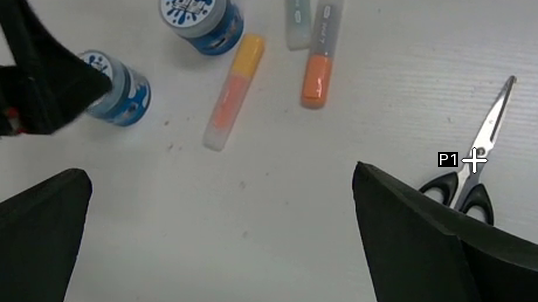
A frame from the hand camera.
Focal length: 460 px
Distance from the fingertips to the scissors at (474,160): 31.0 cm.
